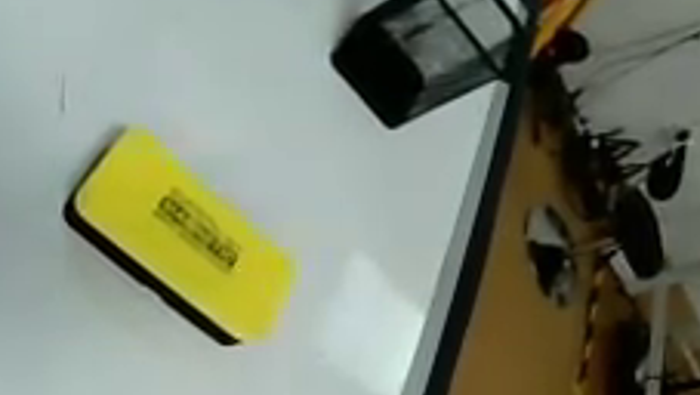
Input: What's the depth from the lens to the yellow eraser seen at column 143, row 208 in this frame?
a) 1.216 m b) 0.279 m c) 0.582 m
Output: b
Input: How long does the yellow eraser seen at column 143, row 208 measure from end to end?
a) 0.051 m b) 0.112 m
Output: b
